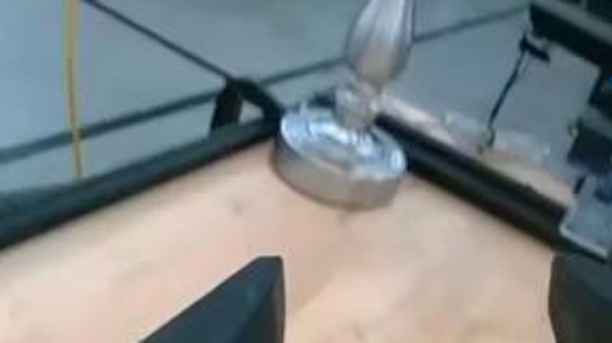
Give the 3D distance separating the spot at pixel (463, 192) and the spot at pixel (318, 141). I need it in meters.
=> 0.17
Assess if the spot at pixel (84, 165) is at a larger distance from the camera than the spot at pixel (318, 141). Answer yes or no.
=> yes
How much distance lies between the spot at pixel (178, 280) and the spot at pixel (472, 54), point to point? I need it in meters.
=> 3.98
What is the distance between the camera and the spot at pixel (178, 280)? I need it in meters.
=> 0.47
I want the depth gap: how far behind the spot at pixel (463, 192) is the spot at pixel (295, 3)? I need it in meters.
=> 3.52
